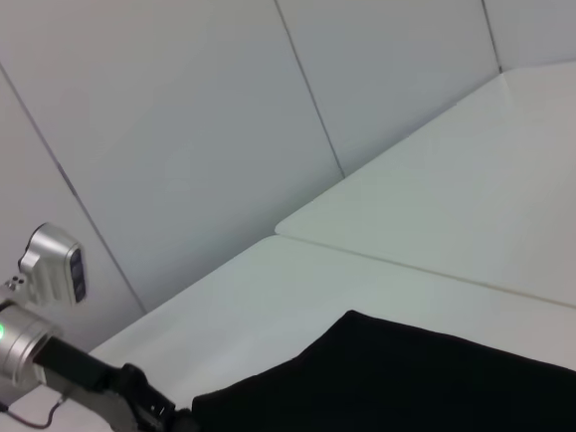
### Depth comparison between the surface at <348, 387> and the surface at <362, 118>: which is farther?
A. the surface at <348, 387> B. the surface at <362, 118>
B

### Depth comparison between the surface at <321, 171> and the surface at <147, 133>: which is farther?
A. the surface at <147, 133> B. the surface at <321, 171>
B

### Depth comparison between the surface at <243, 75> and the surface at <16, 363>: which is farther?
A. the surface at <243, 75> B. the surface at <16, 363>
A

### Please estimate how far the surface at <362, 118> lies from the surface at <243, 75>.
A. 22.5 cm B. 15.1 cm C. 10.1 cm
A

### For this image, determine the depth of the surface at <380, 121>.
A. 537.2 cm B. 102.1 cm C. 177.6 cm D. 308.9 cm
B

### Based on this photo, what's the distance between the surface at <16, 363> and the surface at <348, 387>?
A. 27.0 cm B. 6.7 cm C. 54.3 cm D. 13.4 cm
A

